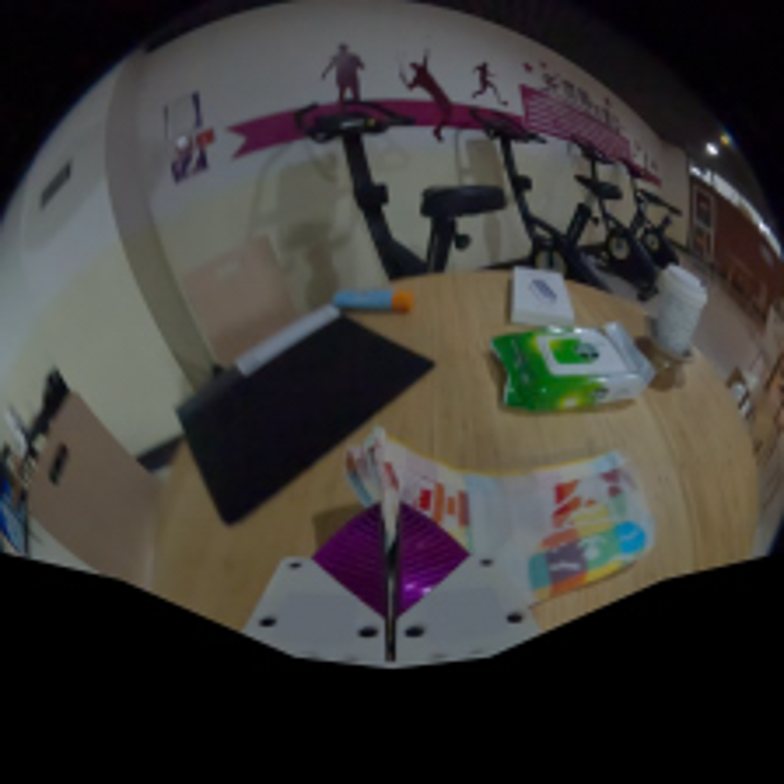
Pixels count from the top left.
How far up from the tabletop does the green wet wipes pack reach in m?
roughly 0.048 m
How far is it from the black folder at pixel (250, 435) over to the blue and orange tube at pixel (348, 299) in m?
roughly 0.319 m
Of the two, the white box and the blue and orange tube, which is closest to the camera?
the white box
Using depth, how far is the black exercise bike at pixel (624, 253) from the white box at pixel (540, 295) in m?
roughly 2.888 m
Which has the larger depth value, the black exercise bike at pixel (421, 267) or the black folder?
the black exercise bike
